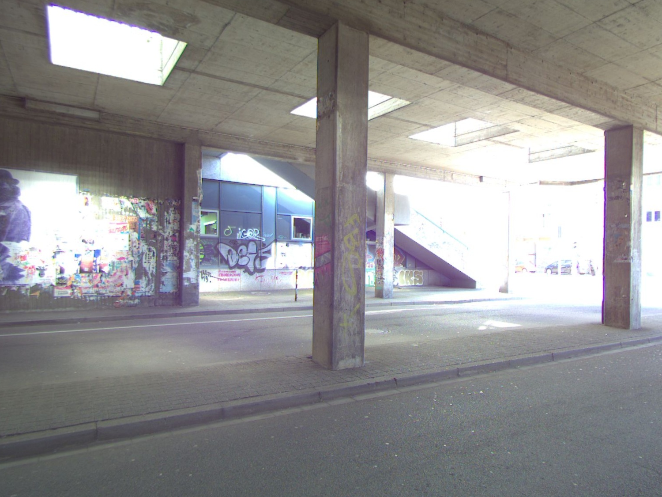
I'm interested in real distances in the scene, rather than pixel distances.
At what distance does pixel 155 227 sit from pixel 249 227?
534 cm

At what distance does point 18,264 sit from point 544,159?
643 inches

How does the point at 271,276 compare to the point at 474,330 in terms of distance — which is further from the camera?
the point at 271,276

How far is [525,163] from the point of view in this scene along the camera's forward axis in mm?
16374

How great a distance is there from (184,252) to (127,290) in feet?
5.77

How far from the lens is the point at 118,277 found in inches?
456

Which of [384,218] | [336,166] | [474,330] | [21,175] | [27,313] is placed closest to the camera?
[336,166]

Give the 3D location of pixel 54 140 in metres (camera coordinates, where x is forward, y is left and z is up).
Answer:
(10.84, 6.85, 2.56)

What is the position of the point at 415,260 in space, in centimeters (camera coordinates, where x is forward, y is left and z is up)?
(2164, -421, -57)

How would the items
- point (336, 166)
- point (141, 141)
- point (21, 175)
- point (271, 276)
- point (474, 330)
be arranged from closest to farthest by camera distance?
point (336, 166)
point (474, 330)
point (21, 175)
point (141, 141)
point (271, 276)

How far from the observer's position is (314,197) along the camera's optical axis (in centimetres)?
557

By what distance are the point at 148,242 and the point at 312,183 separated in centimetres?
805

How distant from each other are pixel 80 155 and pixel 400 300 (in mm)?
10452

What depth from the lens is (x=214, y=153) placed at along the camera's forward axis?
16330 mm

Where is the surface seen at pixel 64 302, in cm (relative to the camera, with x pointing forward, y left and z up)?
(1089, 668, -131)

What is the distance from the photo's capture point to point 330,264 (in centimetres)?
520

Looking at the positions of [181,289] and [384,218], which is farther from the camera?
[384,218]

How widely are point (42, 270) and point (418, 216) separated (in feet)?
45.8

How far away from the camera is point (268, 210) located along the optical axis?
17531 mm

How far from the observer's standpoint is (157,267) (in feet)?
39.5

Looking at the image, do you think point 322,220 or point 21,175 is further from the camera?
point 21,175

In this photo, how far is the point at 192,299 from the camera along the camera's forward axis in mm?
12415

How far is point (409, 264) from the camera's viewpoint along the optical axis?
21.4 meters
